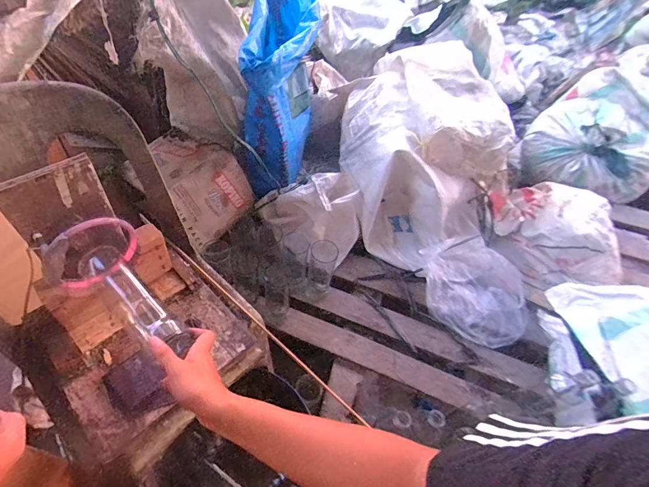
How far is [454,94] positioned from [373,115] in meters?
0.259

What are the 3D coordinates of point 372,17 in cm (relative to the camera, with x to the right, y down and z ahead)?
(23.0, -113.5, 189.2)

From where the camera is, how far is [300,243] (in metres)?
1.135

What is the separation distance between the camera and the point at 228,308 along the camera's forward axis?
2.328 feet

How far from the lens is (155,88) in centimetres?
117.1

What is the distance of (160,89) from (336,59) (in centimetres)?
114.5

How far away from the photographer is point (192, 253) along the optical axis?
78.5 cm

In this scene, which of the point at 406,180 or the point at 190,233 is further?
the point at 406,180

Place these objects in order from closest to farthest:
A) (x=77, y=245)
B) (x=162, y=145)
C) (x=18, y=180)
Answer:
(x=18, y=180)
(x=77, y=245)
(x=162, y=145)

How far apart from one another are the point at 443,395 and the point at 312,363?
346 mm

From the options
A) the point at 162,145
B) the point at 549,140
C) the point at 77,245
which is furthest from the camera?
the point at 549,140

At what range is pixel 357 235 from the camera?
1.197m

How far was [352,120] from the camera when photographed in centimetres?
137.2

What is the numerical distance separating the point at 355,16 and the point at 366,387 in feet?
5.776

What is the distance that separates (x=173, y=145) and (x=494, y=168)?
1046mm

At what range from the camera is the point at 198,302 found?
69.3 cm

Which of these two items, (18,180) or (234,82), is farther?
(234,82)

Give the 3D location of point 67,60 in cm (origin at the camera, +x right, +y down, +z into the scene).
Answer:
(-80.8, -57.6, 107.4)

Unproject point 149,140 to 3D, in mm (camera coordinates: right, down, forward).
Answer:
(-648, -380, 1297)

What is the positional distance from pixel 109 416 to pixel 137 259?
25.8 cm

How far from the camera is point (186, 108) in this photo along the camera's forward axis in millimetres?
1172

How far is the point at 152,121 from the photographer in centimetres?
124.8
